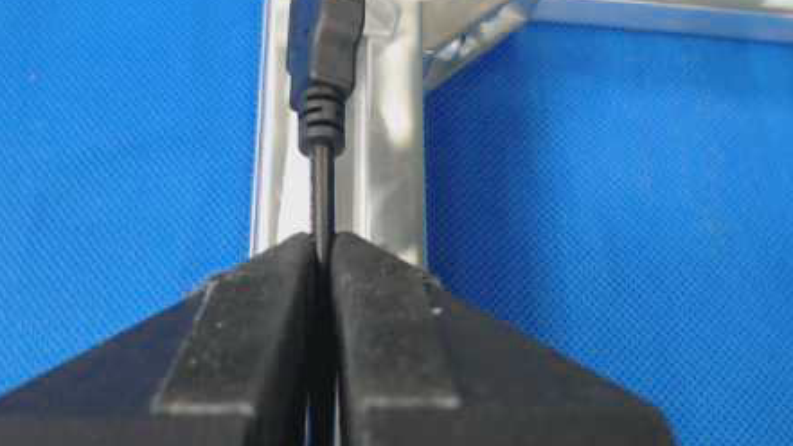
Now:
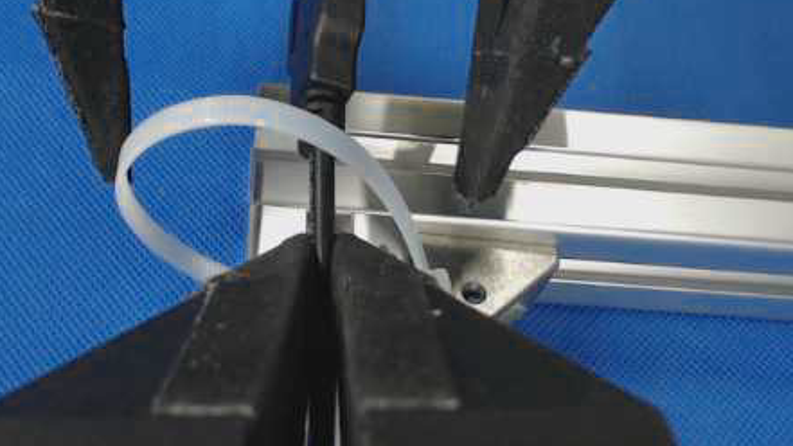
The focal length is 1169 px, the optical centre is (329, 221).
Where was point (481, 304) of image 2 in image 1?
[482, 3]
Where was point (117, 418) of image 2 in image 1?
on the gripper
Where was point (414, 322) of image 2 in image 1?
on the gripper
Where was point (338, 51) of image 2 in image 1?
moved
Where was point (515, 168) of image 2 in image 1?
out of view
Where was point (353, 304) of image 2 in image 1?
on the gripper
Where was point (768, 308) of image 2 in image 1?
[758, 30]
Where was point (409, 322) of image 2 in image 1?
on the gripper
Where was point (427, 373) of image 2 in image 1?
on the gripper
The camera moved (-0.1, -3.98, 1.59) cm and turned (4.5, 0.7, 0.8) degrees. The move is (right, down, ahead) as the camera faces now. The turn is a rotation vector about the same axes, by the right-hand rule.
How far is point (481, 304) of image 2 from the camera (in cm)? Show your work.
Same point in image 1: (482, 3)
Lens distortion: small
With the camera's turn undone = (482, 3) rotated by (-4.5, -0.7, -0.8) degrees = (463, 95)
Disparity in y = 95 - 304 = -209 px
Pixels from centre = 95 - 221 = -126 px
Depth = (focal length * move down - pixels from centre * move ahead) / disparity = (1169 * (-3.98) - (-126) * 1.59) / (-209) = (-4652.62 - (-200.34)) / (-209) = -4452.28 / (-209) = 21.3 cm
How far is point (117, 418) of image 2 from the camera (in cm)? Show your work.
Same point in image 1: it moves with the camera, so can't triangulate
Estimated depth ≈ 9.1 cm
